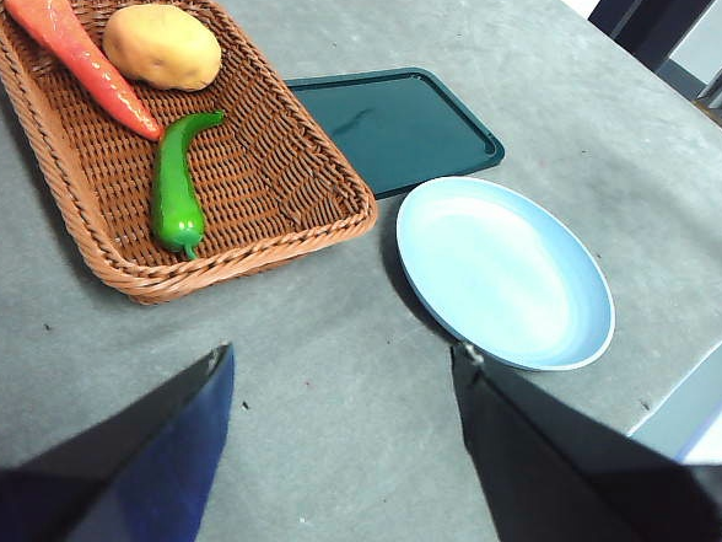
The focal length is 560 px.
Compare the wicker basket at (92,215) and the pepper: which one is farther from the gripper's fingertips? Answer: the pepper
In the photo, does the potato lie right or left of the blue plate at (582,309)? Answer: left
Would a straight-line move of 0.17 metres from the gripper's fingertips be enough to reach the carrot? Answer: no
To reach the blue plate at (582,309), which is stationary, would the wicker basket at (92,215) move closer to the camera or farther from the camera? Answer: farther
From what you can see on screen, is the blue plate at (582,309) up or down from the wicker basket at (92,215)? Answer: down
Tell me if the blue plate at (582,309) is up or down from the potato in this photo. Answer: down
